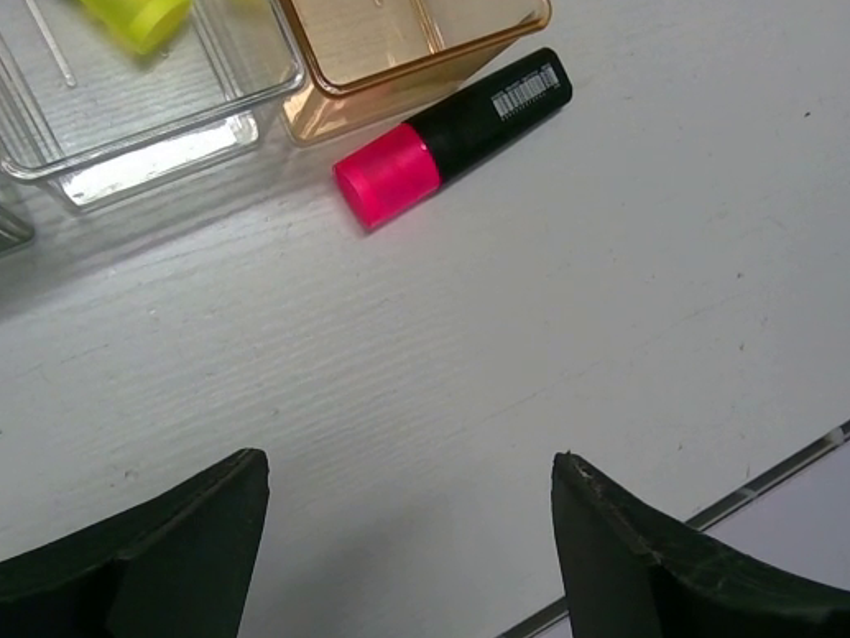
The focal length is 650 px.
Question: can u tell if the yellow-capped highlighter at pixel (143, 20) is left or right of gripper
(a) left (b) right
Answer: a

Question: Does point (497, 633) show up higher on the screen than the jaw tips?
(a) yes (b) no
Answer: b

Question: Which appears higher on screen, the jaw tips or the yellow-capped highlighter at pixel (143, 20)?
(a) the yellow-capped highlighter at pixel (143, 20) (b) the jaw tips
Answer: a

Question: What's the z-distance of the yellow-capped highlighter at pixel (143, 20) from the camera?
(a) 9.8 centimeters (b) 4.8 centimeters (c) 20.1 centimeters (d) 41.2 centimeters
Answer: c

